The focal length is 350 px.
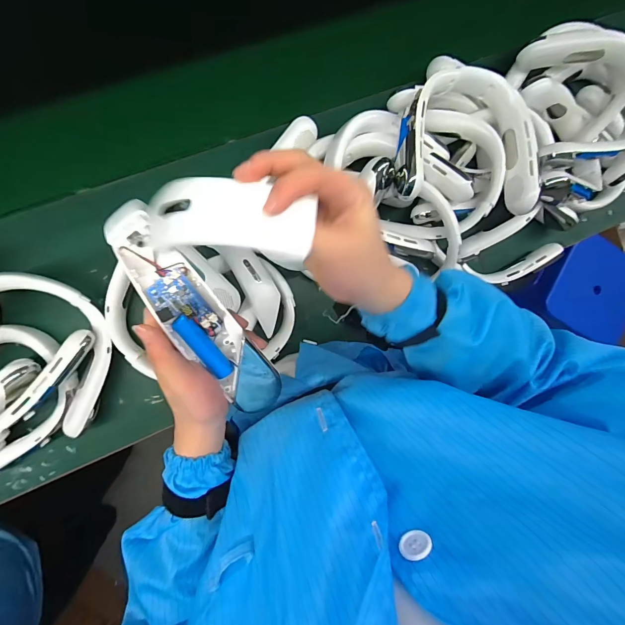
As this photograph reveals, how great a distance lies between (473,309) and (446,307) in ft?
0.083

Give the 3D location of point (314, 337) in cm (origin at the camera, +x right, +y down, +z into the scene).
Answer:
(0.4, 3.9, 56.2)

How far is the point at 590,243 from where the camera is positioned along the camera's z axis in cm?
108.3

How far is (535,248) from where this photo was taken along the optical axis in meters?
0.681

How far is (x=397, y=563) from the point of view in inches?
8.11

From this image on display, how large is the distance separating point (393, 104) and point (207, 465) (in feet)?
1.883

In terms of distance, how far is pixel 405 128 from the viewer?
47.6cm

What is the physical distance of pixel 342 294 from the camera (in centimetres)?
27.2

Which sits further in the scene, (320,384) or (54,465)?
(54,465)

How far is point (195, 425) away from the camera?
29.0cm

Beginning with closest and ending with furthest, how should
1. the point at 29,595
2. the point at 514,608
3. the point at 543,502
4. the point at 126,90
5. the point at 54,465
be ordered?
1. the point at 514,608
2. the point at 543,502
3. the point at 54,465
4. the point at 29,595
5. the point at 126,90

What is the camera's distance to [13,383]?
0.459m

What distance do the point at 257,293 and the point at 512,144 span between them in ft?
1.450

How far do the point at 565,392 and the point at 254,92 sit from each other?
2.775 feet

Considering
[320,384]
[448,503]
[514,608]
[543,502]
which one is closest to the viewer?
[514,608]

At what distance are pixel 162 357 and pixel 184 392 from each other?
33mm

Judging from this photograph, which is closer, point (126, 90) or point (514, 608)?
point (514, 608)

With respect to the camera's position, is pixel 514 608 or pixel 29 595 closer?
pixel 514 608

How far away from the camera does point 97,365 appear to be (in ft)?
1.678

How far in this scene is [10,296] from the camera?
49.6 centimetres

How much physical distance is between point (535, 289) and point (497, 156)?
750mm

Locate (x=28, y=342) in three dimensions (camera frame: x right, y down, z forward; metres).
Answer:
(-0.409, 0.043, 0.508)

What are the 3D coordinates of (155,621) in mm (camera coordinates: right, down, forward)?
(-130, 257, 293)
